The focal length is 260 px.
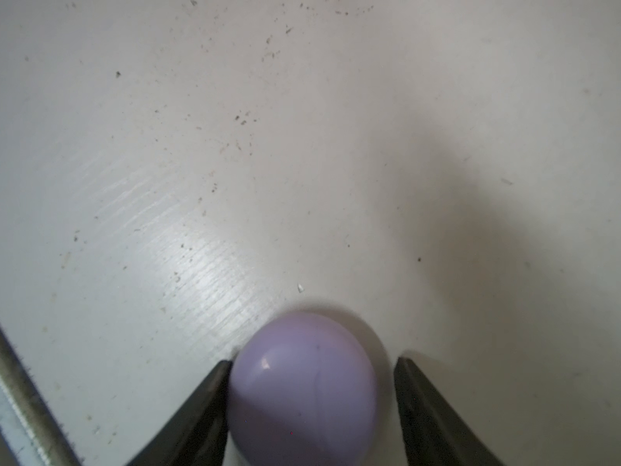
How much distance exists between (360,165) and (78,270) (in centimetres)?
11.9

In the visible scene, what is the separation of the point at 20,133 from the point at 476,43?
0.197 m

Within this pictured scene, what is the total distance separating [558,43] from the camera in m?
0.109

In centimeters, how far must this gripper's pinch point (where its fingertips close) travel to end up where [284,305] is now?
2.5

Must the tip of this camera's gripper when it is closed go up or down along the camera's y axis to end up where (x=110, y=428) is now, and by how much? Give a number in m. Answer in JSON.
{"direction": "down", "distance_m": 0.019}

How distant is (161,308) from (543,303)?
147mm

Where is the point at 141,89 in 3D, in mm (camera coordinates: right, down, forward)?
(-72, -57, 112)

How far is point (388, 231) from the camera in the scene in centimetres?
10.4

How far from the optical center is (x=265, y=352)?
0.274ft

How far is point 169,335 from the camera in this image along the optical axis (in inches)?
4.04

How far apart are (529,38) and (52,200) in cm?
21.1

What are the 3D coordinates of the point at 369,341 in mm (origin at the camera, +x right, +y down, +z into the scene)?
(23, 39, 100)

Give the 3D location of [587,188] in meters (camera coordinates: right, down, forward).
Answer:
(0.112, -0.017, 0.103)

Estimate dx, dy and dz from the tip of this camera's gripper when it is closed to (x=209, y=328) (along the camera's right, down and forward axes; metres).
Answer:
(-0.039, -0.014, 0.007)

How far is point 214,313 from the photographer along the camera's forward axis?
10.3 cm

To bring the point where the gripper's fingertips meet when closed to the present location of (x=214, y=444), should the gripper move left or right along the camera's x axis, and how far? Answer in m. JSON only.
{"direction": "left", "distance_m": 0.030}

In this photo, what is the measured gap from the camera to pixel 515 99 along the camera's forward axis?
0.352 ft

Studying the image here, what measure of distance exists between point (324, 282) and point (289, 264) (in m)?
0.015

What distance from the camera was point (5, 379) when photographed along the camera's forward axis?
102 mm

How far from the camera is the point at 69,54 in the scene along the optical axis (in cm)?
11.4

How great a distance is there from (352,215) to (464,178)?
0.047m

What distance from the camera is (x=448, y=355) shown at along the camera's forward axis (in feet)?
0.325
